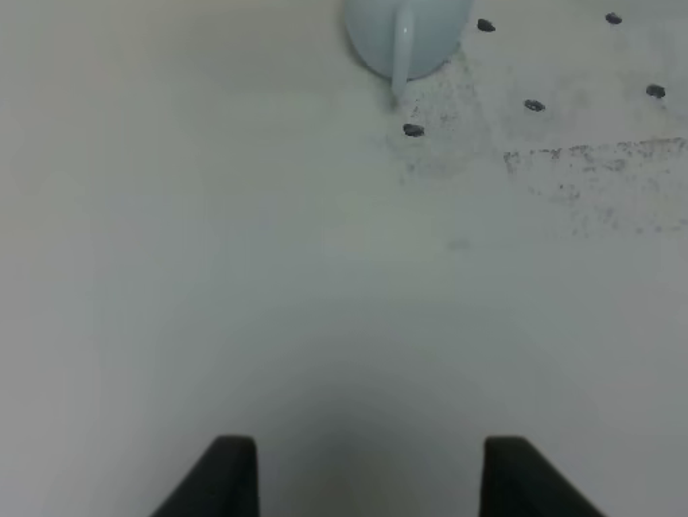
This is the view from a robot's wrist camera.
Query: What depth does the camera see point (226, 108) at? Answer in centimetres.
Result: Roughly 44.6 centimetres.
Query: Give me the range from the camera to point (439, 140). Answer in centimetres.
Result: Somewhere near 43.4 centimetres.
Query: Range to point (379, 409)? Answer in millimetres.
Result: Close to 351 millimetres.
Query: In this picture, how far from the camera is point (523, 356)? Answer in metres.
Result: Point (523, 356) sits about 0.365 metres away.
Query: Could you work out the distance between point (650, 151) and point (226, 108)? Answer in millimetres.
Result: Looks like 227 millimetres.
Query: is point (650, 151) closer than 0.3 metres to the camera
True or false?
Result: False
